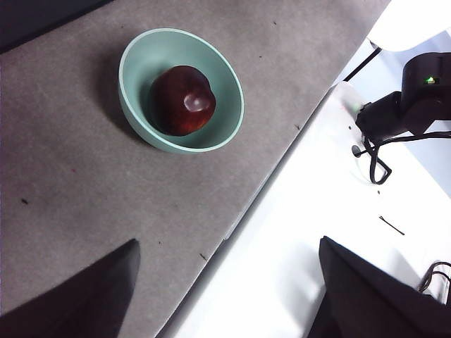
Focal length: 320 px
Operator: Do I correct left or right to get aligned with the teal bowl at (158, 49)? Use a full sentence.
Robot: From the hand's current position, the teal bowl at (158, 49) is to the left.
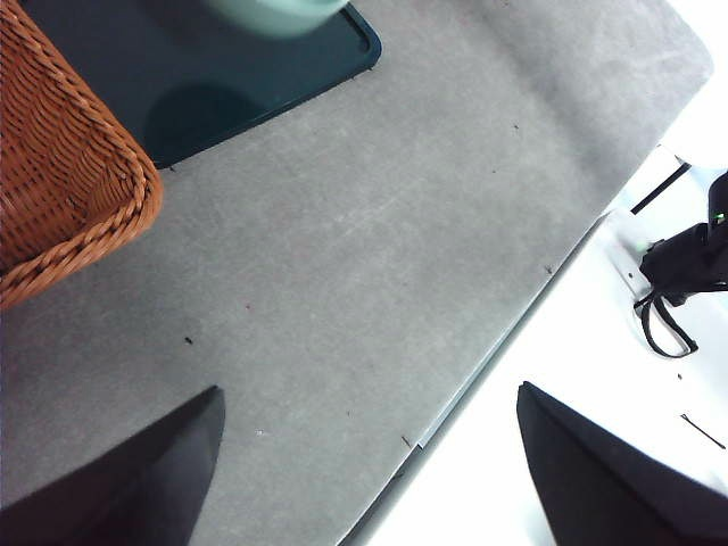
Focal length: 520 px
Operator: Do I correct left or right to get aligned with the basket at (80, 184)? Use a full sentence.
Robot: From the hand's current position, the basket at (80, 184) is to the left.
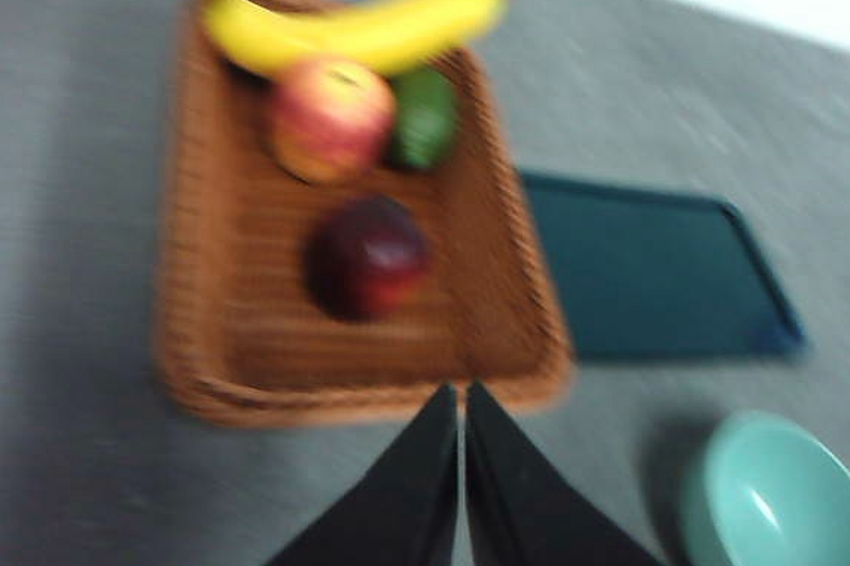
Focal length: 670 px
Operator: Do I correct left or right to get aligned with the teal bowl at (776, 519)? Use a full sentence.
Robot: From the hand's current position, the teal bowl at (776, 519) is to the right.
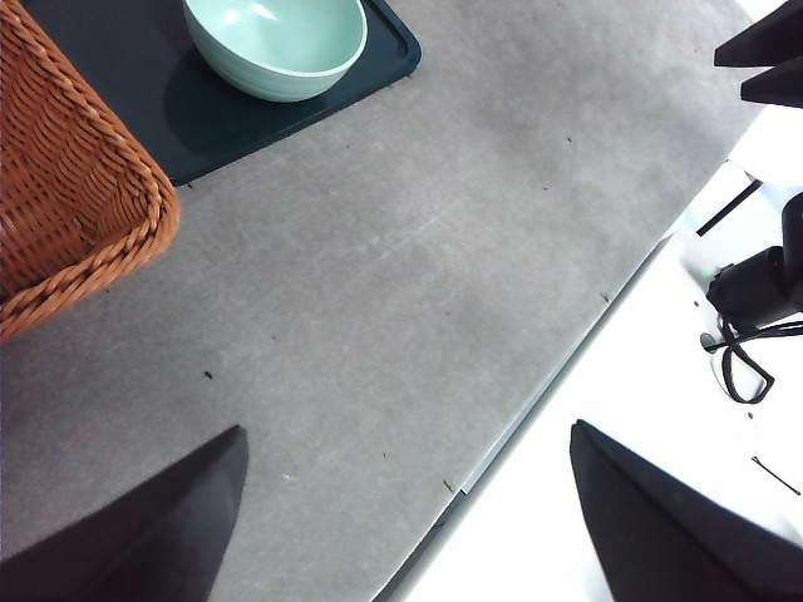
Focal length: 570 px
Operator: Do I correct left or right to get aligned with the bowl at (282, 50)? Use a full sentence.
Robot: From the hand's current position, the bowl at (282, 50) is to the left.
